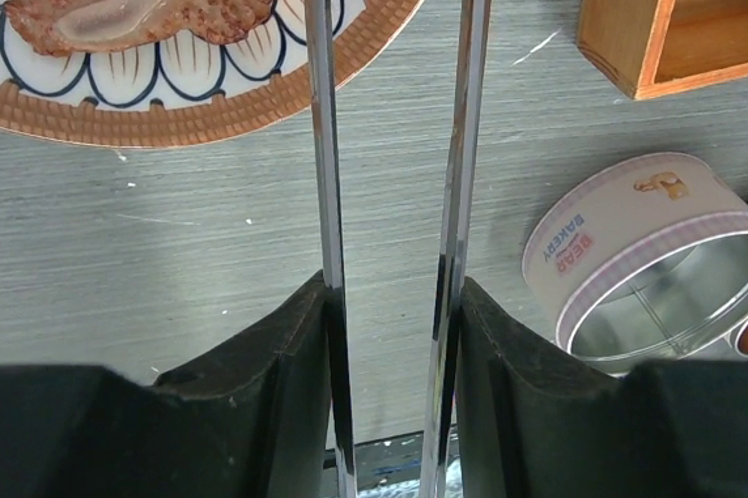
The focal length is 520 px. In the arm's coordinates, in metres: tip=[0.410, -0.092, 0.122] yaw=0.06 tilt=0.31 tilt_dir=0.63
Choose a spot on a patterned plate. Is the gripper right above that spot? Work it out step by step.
Patterned plate: at (182, 89)
Spot straight below the gripper: (391, 280)
Error right in the image ≈ -0.054 m
Error up in the image ≈ 0.028 m
Image right, in the arm's axes = (cos(yaw), sin(yaw)) = (cos(0.06), sin(0.06)) = (0.998, 0.060)
Image up, in the arm's axes = (-sin(yaw), cos(yaw)) = (-0.060, 0.998)
Move = error right × image right + error up × image up = -0.054 × (0.998, 0.060) + 0.028 × (-0.060, 0.998) = (-0.056, 0.025) m
New position = tip + move = (0.410, -0.092) + (-0.056, 0.025) = (0.354, -0.067) m
Length of the move = √((-0.056)² + 0.025²) = 0.061 m
Lined up (within 0.02 m)? 0.061 ≥ 0.02, so no
